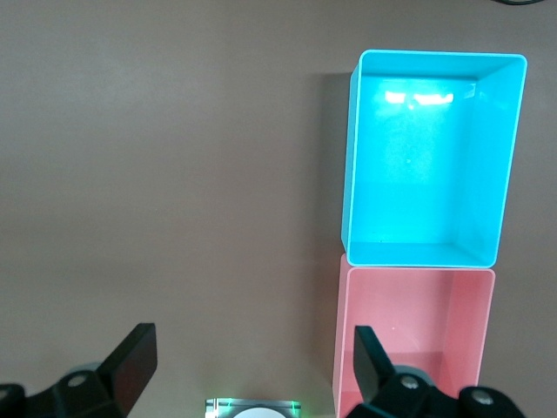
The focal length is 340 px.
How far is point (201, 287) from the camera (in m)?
0.637
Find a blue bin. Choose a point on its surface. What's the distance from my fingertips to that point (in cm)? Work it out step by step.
Where the fingertips would meet: at (258, 333), depth ≈ 16.4 cm
Blue bin: at (433, 115), depth ≈ 58.1 cm
Forward = object depth - fingertip depth = 58.1 - 16.4 = 41.7 cm
Right of the fingertips ≈ 27.7 cm
Down from the fingertips ≈ -22.5 cm
Total distance = sqrt(forward^2 + right^2 + down^2) = sqrt(41.7^2 + 27.7^2 + (-22.5)^2) = 54.9 cm
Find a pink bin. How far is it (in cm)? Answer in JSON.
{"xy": [428, 313], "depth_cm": 65.3}
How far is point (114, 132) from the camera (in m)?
0.580
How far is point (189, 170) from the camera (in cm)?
59.5
